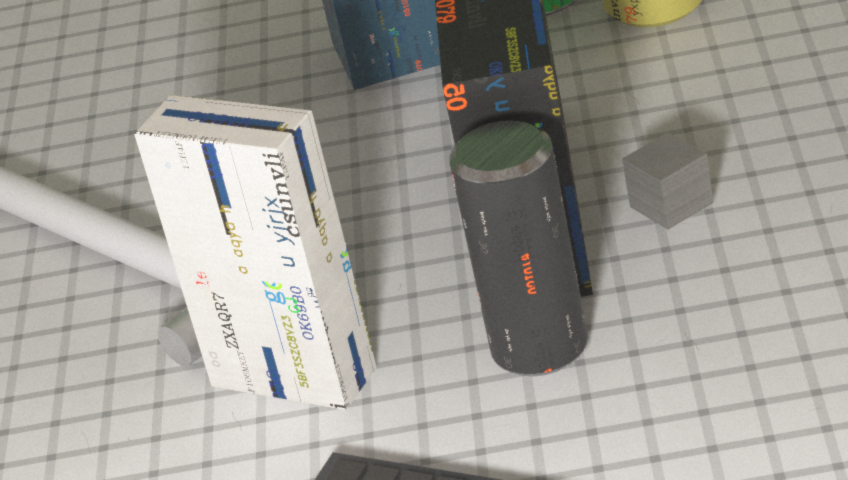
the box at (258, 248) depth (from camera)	1.23 m.
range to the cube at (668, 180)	1.34 m.
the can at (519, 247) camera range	1.22 m.
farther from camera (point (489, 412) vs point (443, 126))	Point (443, 126).
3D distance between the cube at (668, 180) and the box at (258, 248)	0.25 m.
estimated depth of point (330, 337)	1.25 m.
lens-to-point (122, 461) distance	1.28 m.
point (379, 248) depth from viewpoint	1.39 m.
